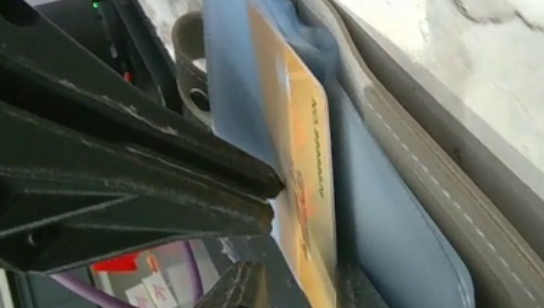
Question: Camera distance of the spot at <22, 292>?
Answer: 220.2 cm

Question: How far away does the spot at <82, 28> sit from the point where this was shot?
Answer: 37.8 cm

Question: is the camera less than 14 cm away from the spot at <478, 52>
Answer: yes

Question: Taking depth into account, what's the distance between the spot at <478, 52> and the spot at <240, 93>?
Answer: 10.3 cm

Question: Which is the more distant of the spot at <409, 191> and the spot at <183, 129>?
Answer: the spot at <183, 129>

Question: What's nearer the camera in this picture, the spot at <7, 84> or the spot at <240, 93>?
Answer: the spot at <7, 84>

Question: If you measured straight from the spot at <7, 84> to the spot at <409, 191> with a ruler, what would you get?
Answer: 10.4 cm

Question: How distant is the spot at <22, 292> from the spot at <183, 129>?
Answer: 225.3 cm

